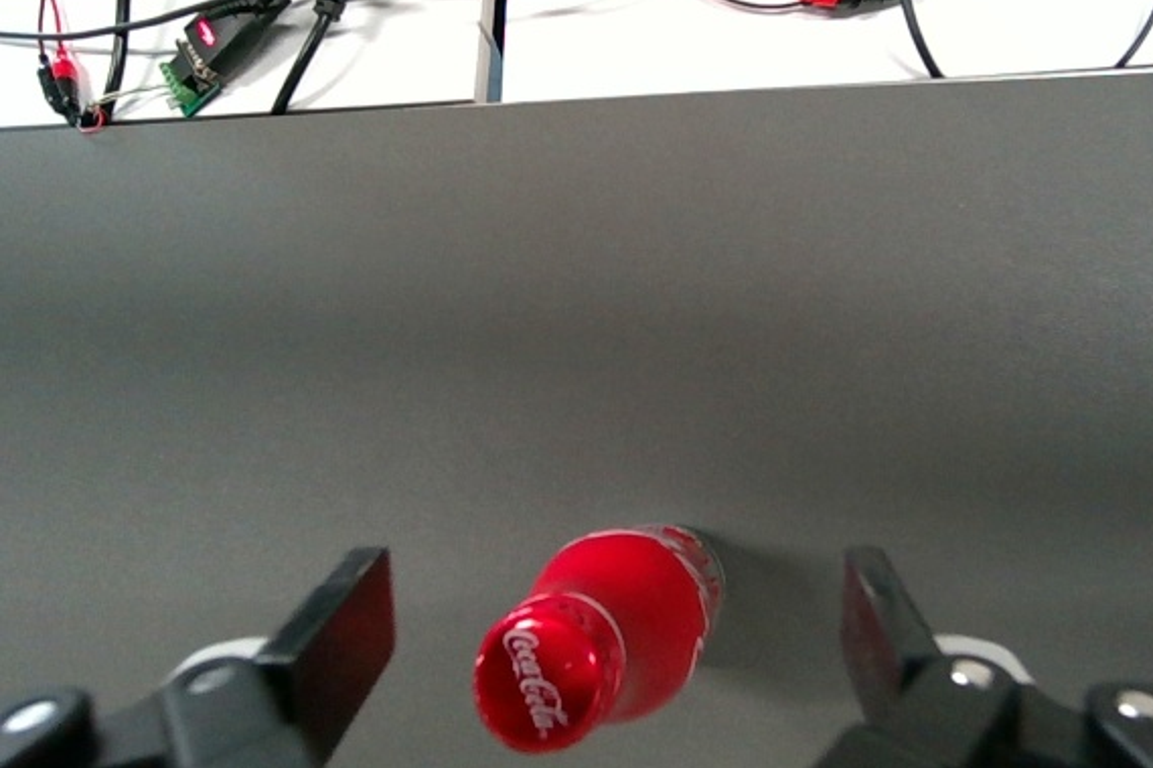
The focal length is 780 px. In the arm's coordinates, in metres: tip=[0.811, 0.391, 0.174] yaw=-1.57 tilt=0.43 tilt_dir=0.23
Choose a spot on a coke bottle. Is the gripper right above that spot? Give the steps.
Coke bottle: at (604, 635)
Where the gripper would land: (652, 551)
Error right in the picture ≈ -0.006 m
Error up in the picture ≈ -0.017 m
Picture right, in the arm's axes = (cos(yaw), sin(yaw)) = (cos(-1.57), sin(-1.57)) = (0.001, -1.000)
Picture up, in the arm's axes = (-sin(yaw), cos(yaw)) = (1.000, 0.001)
Move = error right * picture right + error up * picture up = -0.006 * (0.001, -1.000) + (-0.017) * (1.000, 0.001) = (-0.017, 0.006) m
Goal = tip + move = (0.811, 0.391) + (-0.017, 0.006) = (0.794, 0.397) m
Distance to move = sqrt((-0.017)^2 + 0.006^2) = 0.018 m
Lined up (within 0.02 m)? 0.018 < 0.02, so yes
